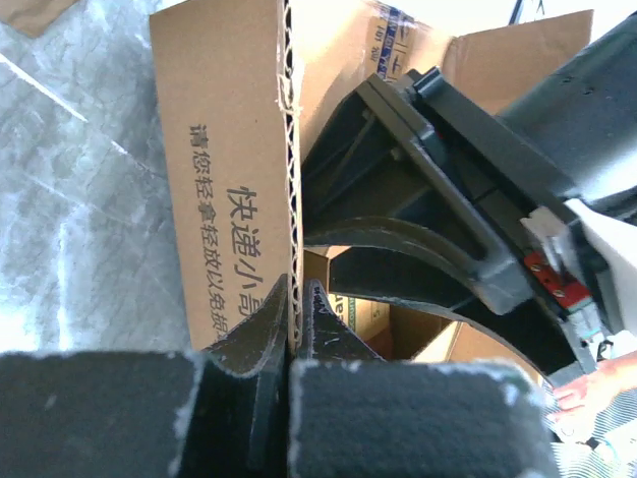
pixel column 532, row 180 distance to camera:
4.1 in.
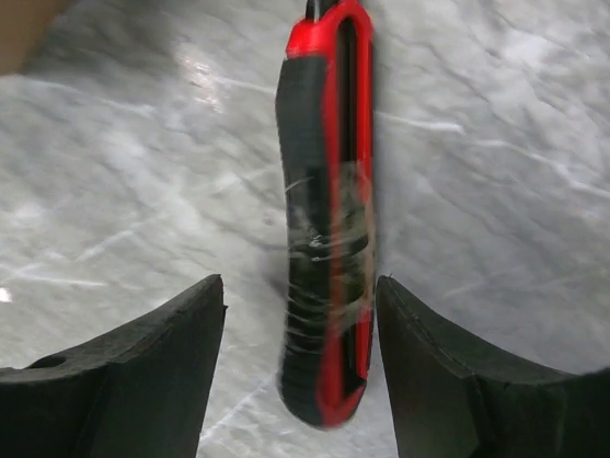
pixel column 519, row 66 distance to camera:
5.1 in.
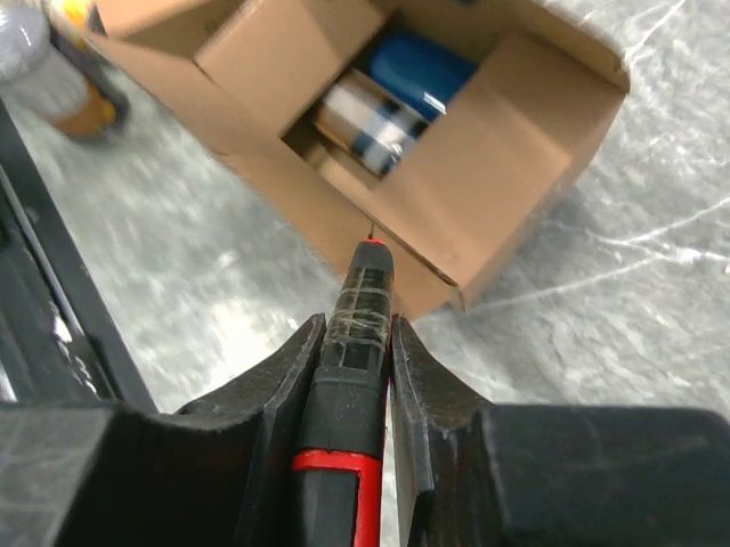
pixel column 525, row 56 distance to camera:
11.1 in.
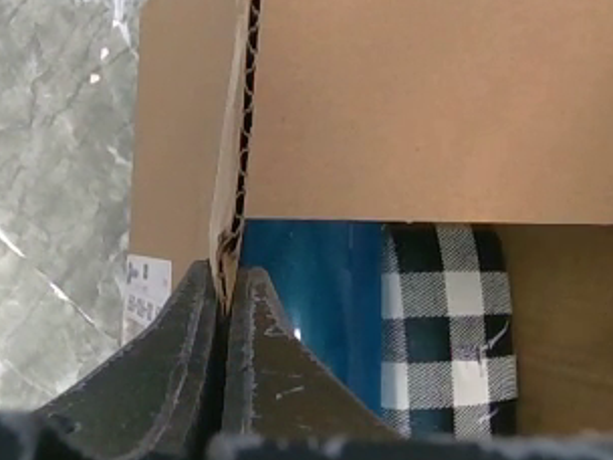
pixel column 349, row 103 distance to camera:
7.8 in.
